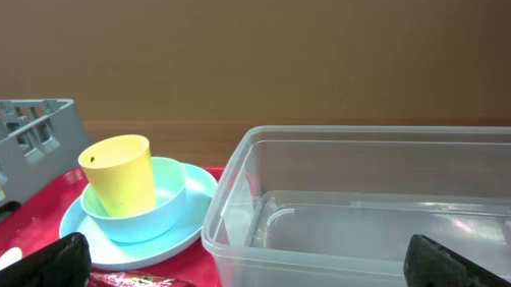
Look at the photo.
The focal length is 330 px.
For reaching the yellow cup, does the red wrapper go up or down in the picture?

up

On which side of the light blue plate at pixel (115,255) does the gripper appear in the picture, right or left?

right

For the gripper to back away from the light blue plate at pixel (115,255), is the correct image-space direction up or down?

up

Is the red wrapper currently to the left of your hand? Write 1 for yes and 0 for no.

1

